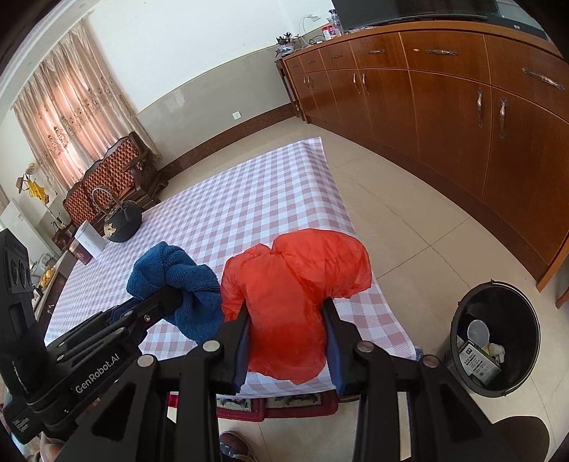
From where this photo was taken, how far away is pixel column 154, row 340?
Approximately 9.9 in
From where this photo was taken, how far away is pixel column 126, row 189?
Approximately 71.3 in
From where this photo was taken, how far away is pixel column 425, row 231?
Approximately 29.4 in
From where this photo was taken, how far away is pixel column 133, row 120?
Approximately 77.6 in
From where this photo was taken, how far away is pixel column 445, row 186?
Approximately 31.0 in
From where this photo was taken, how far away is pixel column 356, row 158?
Approximately 50.8 in
